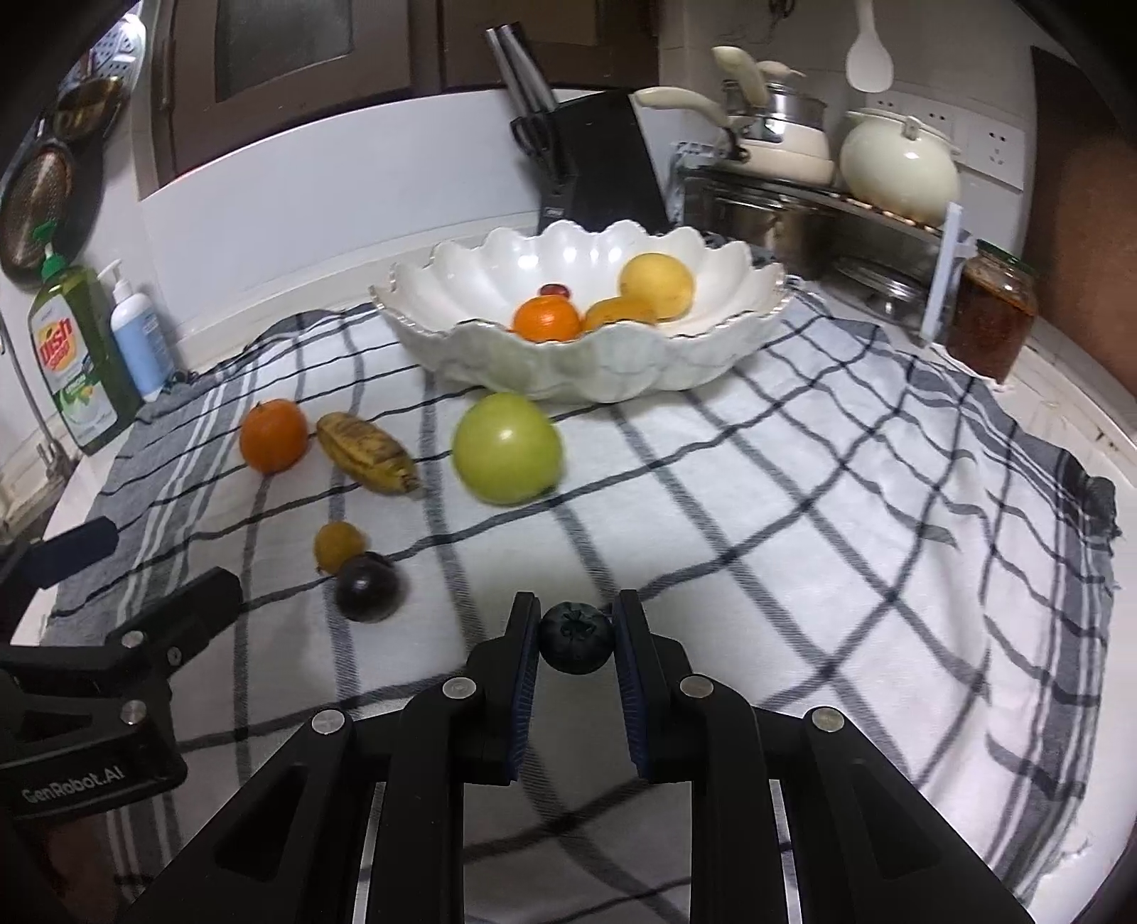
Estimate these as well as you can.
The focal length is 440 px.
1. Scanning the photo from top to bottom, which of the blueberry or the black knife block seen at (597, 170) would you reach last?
the blueberry
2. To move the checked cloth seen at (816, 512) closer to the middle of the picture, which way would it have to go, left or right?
left
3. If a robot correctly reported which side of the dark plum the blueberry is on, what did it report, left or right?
right
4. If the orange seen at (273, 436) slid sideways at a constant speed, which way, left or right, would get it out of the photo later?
right
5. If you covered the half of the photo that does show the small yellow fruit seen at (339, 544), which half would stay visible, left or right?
right
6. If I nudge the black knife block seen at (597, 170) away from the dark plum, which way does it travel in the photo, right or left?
right
